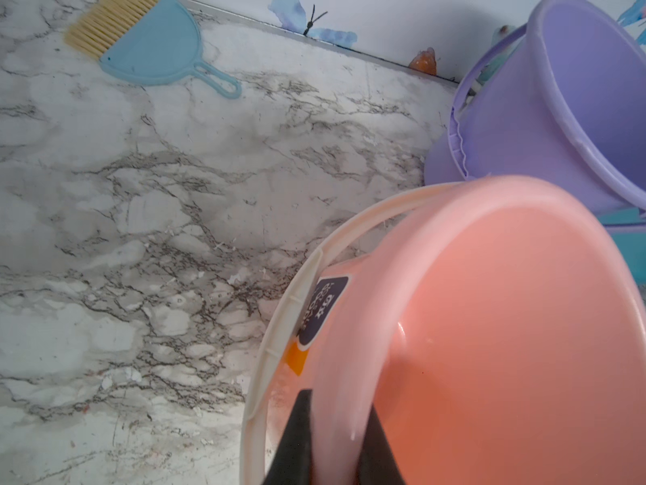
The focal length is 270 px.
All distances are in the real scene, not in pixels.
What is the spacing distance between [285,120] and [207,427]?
30.7cm

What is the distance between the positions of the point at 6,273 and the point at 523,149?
0.430m

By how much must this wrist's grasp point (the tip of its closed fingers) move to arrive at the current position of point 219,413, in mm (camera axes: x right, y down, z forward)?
(-90, 85, 138)

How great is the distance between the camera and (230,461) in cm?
22.6

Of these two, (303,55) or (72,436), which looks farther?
(303,55)

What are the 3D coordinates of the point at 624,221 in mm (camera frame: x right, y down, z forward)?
(255, -17, 225)

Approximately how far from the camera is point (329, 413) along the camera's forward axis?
6.5cm

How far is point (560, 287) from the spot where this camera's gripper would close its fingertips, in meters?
0.132

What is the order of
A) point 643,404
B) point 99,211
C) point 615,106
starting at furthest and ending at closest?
point 615,106 → point 99,211 → point 643,404

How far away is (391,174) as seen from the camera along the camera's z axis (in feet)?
1.191

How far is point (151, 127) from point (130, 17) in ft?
0.415

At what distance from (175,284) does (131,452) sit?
12.3 cm

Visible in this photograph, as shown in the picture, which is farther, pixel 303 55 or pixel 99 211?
pixel 303 55

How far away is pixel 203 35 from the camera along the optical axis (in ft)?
1.076

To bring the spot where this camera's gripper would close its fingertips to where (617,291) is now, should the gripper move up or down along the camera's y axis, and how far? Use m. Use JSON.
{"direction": "up", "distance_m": 0.030}

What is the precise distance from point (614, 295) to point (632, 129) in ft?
0.900

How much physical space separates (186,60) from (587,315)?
1.321 feet

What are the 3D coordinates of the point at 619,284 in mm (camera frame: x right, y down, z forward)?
(142, 19, 128)

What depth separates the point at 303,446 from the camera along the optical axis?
62mm

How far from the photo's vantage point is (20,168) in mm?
235

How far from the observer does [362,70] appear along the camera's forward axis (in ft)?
1.301

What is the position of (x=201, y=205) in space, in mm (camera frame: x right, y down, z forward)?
(-122, -35, 274)

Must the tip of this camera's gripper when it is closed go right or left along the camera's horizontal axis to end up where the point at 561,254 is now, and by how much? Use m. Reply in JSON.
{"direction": "right", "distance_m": 0.111}

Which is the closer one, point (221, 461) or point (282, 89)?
point (221, 461)

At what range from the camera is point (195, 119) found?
29.6cm

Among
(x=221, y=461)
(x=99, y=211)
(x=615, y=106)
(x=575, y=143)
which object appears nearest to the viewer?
(x=575, y=143)

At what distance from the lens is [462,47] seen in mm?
431
